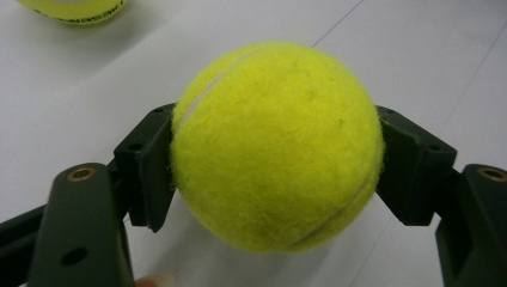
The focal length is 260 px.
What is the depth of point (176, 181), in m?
0.088
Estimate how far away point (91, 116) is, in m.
0.129
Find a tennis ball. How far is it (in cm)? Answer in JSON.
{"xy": [276, 144], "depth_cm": 7.0}
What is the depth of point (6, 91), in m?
0.129
